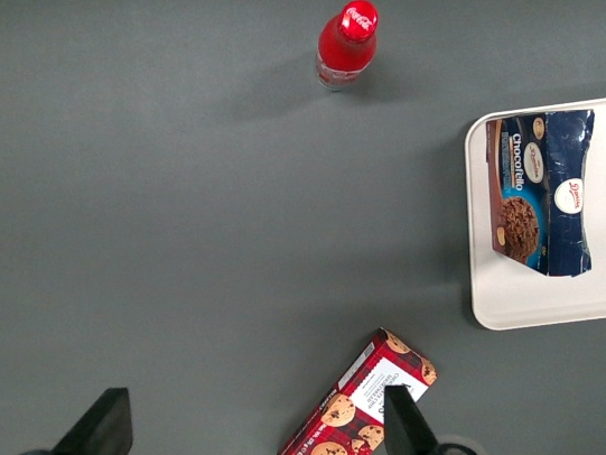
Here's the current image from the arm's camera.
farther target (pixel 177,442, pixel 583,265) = Pixel 177,442
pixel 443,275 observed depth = 50.8 centimetres
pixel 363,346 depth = 51.5 centimetres
